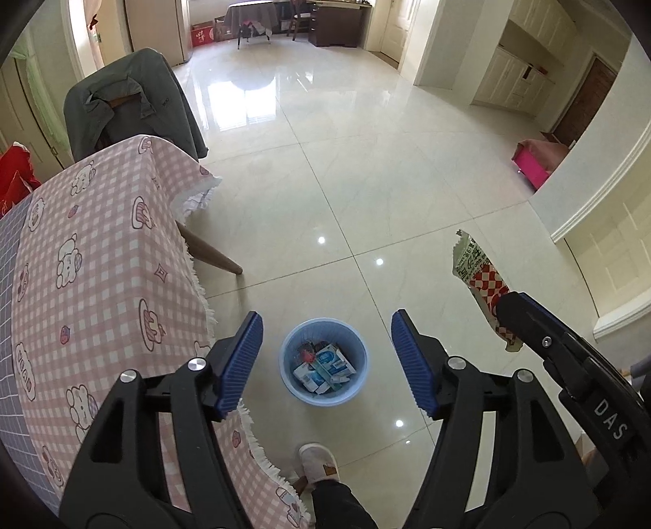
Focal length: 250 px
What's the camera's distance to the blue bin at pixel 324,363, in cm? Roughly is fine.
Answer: 75 centimetres.
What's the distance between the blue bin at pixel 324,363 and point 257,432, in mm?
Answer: 377 millimetres.
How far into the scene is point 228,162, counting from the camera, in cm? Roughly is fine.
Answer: 131 centimetres.
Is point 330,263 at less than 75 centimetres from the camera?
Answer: No.
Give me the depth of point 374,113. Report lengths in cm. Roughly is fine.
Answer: 172 centimetres.
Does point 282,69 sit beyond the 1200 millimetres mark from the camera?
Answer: Yes.
